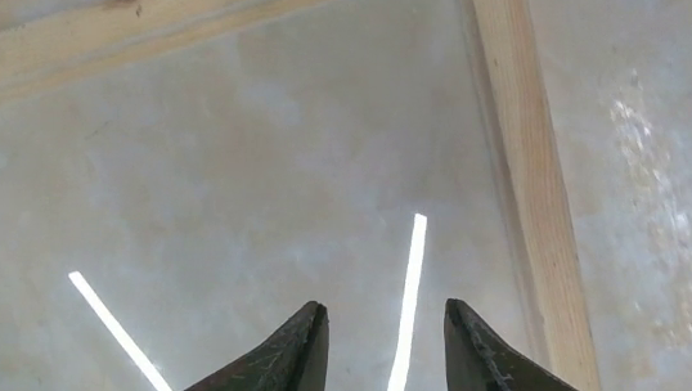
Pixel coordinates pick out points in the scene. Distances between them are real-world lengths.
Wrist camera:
**Question:** Compute the norm of the vector from the spot at <549, 385> to the spot at <585, 108>. Roughly is fine. Spell it out.
**Answer:** Twelve centimetres

**Question:** how far away is the spot at <363, 196> from the camera in this shot
Roughly is fine. Spell it out.
**Answer:** Twenty centimetres

**Question:** Depth comparison between the spot at <189, 115> and the spot at <549, 385>: which is farther?
**Answer:** The spot at <189, 115>

**Question:** 26 centimetres: is the spot at <350, 81> farther than that from the camera? Reply YES or NO.
**Answer:** NO

**Question:** Compute the depth of the spot at <143, 93> in camera coordinates. Roughly is fine. Spell it out.
**Answer:** Twenty-two centimetres

**Question:** depth from camera for the spot at <585, 108>
Roughly is fine. Spell it out.
**Answer:** Eighteen centimetres

**Question:** please estimate depth for the spot at <480, 200>
Roughly is fine. Spell it out.
**Answer:** Nineteen centimetres

